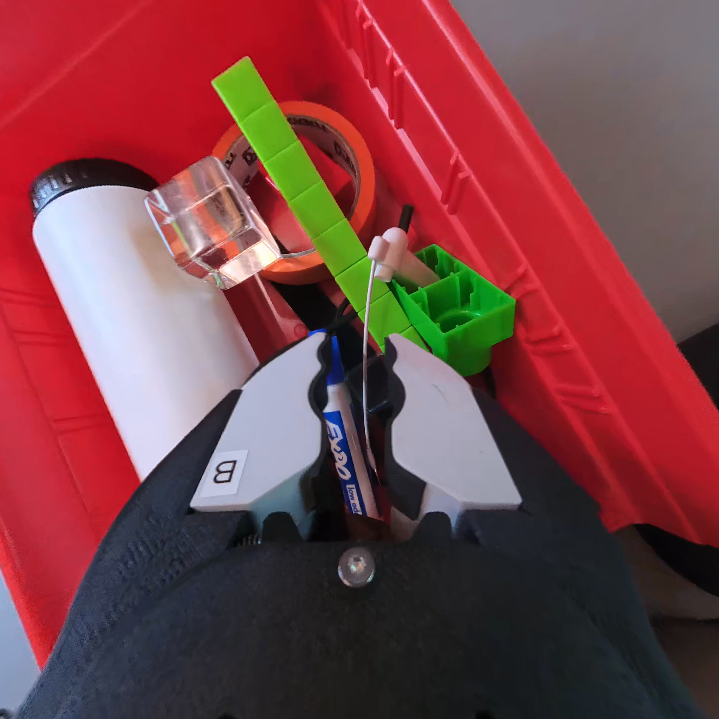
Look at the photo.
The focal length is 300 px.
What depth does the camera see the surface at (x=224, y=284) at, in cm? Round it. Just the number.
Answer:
16
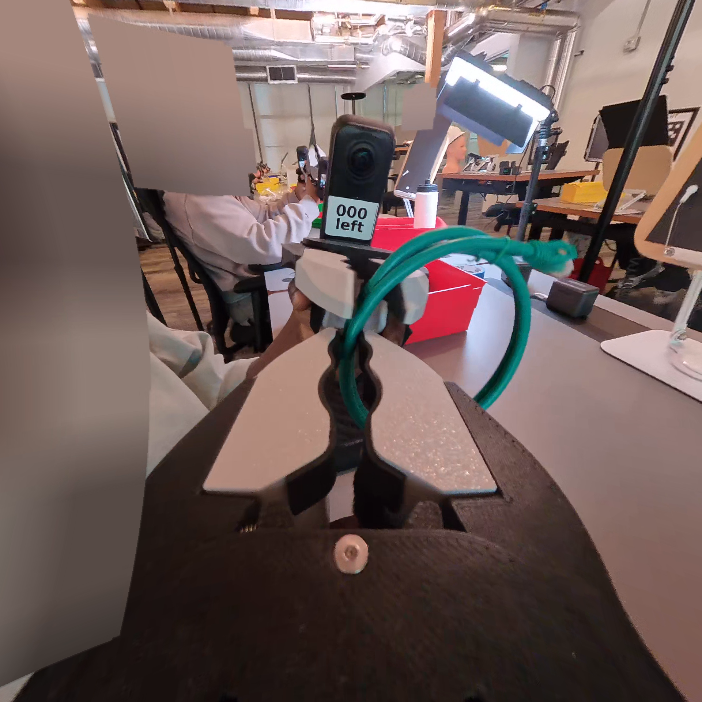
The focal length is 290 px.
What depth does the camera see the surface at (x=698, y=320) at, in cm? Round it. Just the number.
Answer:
170
